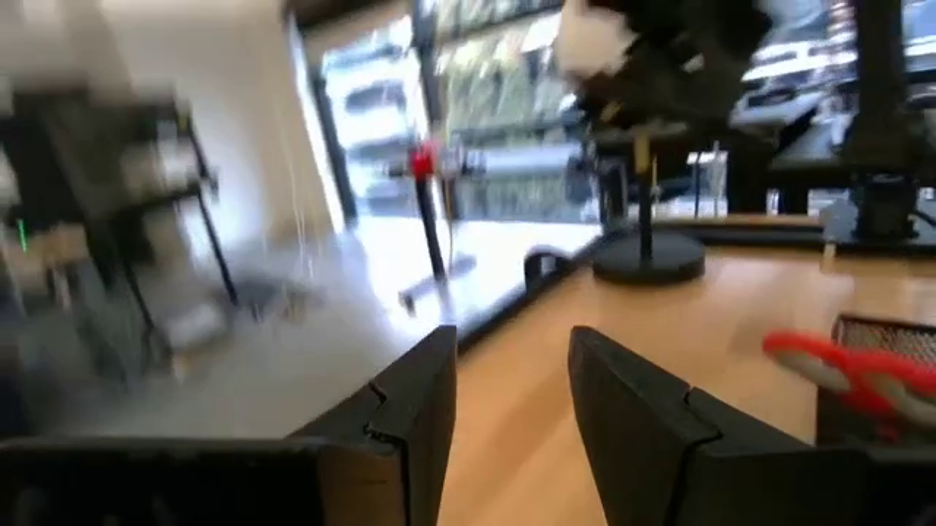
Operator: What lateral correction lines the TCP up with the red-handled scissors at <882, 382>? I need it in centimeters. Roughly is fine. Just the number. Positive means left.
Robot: -16
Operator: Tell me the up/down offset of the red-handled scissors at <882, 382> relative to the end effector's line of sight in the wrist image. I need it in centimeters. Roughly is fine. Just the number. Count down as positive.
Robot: 6
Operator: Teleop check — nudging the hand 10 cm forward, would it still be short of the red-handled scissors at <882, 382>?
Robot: No
